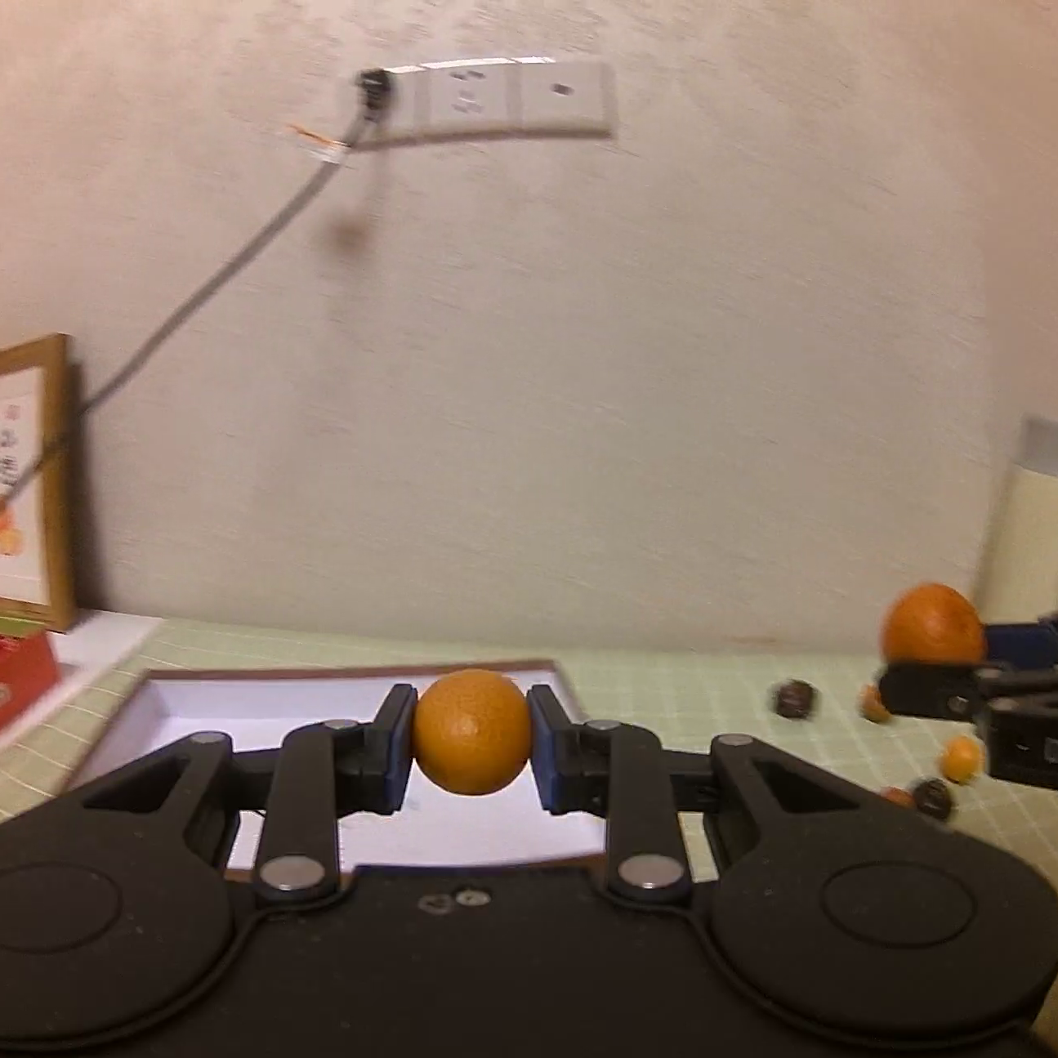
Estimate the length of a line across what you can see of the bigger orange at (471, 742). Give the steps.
Actual size ≈ 2.9 cm
Opposite edges: (471, 669), (471, 795)
Apparent size = 795 - 669 = 126 px
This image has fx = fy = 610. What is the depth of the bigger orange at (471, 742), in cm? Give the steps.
Distance = focal length × actual size / apparent size = 610 × 2.9 / 126 = 14.0 cm
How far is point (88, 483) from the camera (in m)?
0.64
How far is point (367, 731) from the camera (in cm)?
11.5
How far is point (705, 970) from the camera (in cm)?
4.5
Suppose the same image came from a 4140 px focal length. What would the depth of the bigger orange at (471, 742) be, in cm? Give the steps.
Distance = focal length × actual size / apparent size = 4140 × 2.9 / 126 = 95.3 cm
